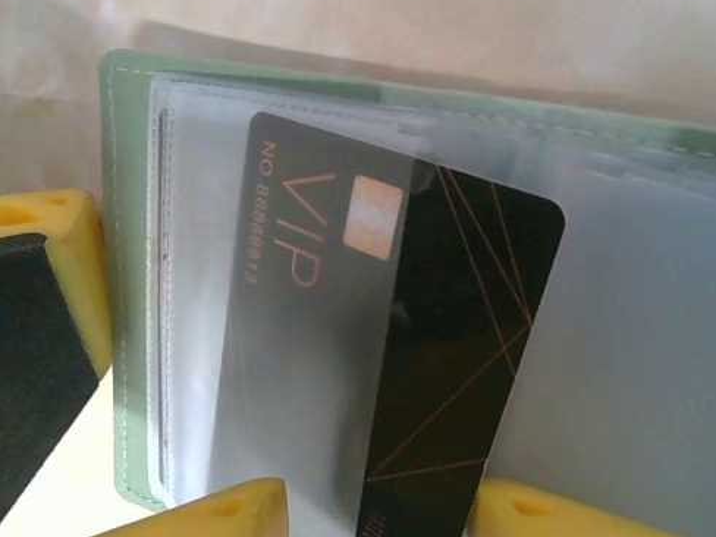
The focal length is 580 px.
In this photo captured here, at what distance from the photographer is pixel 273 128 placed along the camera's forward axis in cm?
10.1

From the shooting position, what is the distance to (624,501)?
8.4 cm

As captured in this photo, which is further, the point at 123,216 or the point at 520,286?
the point at 123,216

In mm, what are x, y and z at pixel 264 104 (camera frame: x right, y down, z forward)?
(-16, -28, 102)

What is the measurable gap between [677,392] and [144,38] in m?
0.117

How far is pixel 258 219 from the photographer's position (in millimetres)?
106

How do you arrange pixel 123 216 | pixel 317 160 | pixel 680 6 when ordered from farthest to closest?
pixel 123 216 > pixel 317 160 > pixel 680 6

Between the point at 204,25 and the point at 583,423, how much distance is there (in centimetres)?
9.8

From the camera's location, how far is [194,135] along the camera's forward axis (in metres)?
0.110

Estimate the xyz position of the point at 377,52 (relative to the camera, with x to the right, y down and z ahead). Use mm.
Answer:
(3, -35, 95)

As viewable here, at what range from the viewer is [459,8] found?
8.7 centimetres

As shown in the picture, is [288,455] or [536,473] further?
[288,455]

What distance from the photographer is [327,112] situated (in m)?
0.096

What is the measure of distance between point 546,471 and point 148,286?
87 mm

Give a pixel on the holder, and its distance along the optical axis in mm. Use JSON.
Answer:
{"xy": [126, 223], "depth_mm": 122}

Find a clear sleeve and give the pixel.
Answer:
(317, 223)

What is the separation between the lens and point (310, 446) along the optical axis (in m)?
0.108

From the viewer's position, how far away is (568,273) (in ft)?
0.267

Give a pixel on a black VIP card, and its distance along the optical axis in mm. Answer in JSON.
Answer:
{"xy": [404, 371], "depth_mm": 95}

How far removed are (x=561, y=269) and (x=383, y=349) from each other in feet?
0.103
